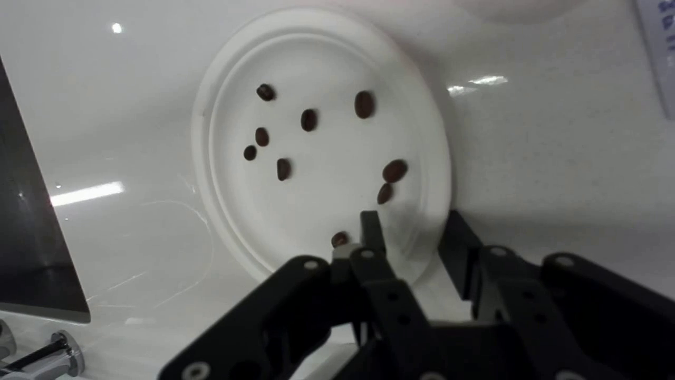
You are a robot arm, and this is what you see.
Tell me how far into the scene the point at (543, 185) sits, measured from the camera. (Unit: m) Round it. 0.15
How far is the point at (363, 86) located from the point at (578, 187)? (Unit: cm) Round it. 9
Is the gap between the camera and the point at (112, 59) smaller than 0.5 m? Yes
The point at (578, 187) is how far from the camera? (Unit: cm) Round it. 14
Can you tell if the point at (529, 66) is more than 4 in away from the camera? Yes
